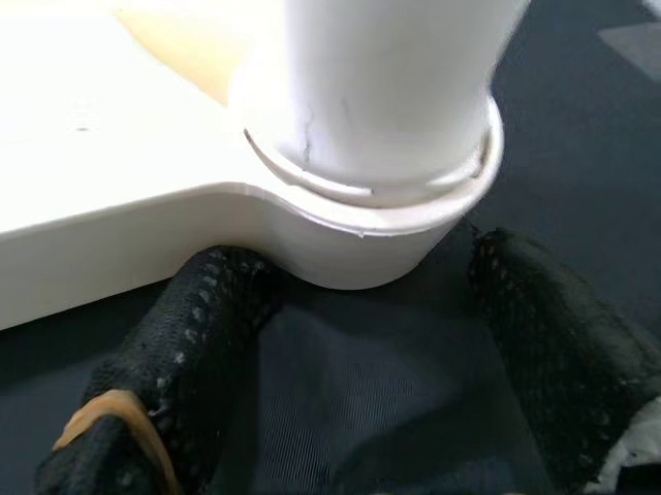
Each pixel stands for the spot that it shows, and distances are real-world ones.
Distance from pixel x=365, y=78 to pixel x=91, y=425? I get 5.6 centimeters.
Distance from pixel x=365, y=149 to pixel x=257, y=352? I get 5.5 centimeters.
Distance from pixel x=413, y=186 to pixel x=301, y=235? I get 2.1 centimeters.
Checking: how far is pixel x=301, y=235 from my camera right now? 7.4 centimeters, roughly.
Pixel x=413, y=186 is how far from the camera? The depth is 6.8 centimeters.
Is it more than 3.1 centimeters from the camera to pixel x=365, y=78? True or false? true
